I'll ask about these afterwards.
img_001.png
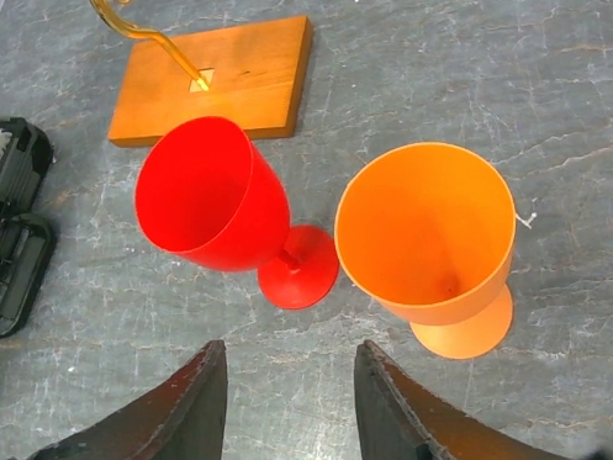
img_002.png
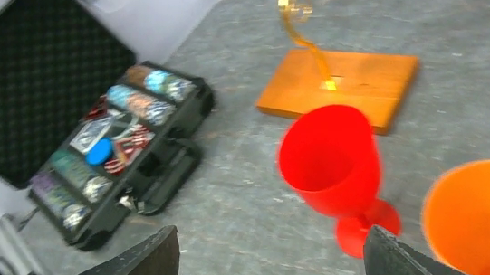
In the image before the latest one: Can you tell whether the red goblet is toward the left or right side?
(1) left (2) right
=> (1)
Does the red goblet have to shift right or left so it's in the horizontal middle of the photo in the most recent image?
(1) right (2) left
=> (2)
